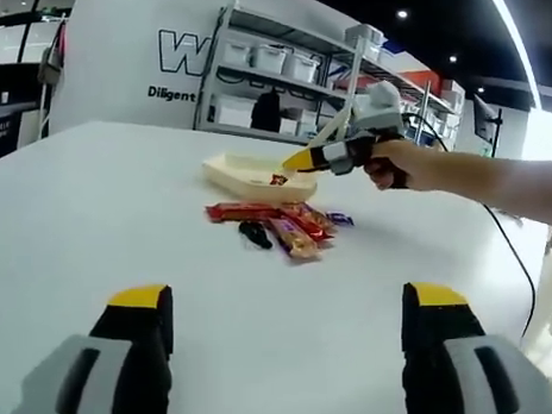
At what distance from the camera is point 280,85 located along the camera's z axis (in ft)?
8.150

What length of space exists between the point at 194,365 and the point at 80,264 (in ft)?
0.407

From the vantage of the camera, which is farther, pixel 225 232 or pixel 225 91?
pixel 225 91

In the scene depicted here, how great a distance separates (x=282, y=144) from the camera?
46.58 inches

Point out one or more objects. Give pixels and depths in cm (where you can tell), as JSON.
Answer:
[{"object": "tray", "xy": [239, 176]}, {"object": "white table", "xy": [79, 225], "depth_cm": 19.9}]

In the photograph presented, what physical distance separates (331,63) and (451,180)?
306.4 centimetres

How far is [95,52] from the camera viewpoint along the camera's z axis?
64.61 inches

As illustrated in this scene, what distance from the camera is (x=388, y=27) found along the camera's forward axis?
2765 millimetres

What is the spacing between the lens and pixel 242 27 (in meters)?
2.185

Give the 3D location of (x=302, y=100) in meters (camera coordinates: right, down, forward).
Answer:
(0.315, -1.258, 2.782)

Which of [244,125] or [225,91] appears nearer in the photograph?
[244,125]

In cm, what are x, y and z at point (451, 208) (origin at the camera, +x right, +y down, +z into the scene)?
(52.1, 2.1, 61.8)

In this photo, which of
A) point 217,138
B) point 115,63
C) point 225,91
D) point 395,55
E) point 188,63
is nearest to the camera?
point 217,138

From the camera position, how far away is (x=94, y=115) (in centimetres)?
193.7

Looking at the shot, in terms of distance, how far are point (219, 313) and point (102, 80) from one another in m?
2.716

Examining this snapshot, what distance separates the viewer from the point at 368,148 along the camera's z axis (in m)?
0.312

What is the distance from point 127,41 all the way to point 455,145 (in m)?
5.673

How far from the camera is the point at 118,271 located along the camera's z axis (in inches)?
6.54
